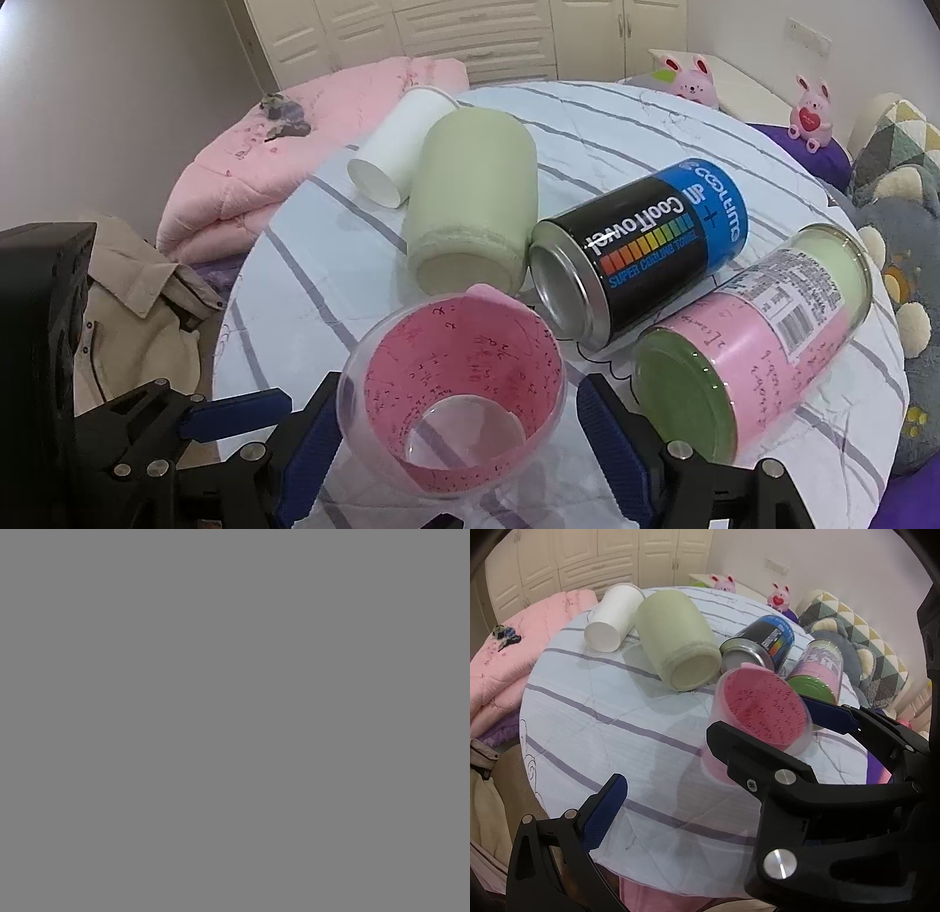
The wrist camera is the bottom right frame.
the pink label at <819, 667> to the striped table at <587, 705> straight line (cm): 23.4
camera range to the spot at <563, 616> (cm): 57.2
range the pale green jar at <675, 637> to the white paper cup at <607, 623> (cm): 9.2
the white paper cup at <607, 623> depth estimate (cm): 16.0
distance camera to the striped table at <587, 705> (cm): 15.4
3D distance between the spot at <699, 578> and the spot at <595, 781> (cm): 167.6
